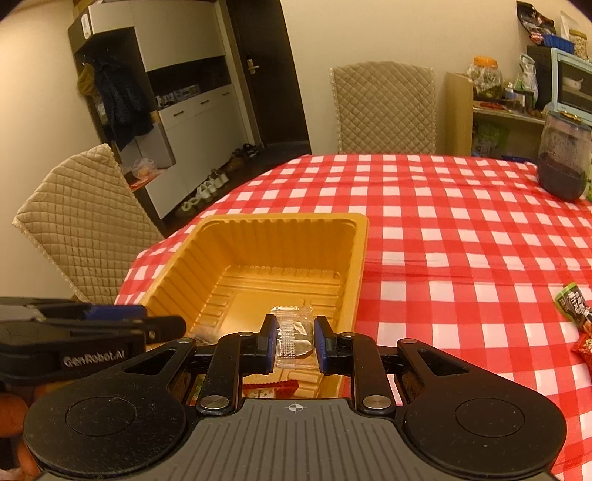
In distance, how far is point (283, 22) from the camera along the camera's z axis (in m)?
2.138

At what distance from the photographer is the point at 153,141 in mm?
1924

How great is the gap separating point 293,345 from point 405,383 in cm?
5.8

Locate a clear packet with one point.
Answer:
[293, 335]

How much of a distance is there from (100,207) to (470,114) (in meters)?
1.302

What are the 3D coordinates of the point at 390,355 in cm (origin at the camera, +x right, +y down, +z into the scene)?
(3.3, 3.4, 8.7)

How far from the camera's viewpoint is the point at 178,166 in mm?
2122

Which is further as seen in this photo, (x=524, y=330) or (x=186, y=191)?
(x=186, y=191)

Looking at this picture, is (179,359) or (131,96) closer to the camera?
(179,359)

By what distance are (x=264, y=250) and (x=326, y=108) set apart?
1201 mm

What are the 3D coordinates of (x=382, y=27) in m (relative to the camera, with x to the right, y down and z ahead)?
(0.401, -1.045, 0.899)

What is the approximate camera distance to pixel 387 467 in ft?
0.120

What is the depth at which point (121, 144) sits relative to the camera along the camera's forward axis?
5.673 ft

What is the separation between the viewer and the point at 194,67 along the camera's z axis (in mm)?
2169

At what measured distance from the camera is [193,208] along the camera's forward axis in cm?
220.3

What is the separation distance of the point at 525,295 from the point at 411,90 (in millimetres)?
997

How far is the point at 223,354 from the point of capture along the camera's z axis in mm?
80

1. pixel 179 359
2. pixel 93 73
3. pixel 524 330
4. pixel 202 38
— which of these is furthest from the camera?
pixel 202 38
